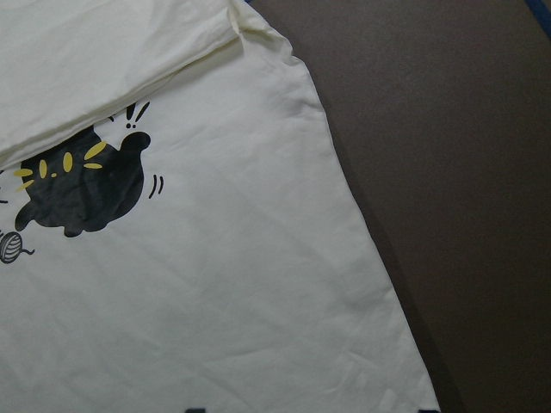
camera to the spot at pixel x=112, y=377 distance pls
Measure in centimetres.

32.2 centimetres.

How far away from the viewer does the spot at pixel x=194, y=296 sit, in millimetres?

314 millimetres.

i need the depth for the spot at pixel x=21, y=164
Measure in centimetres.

40.0 centimetres.

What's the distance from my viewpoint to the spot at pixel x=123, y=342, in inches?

12.8 inches.

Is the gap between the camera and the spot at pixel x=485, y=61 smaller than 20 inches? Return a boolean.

True

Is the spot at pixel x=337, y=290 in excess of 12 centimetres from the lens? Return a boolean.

True

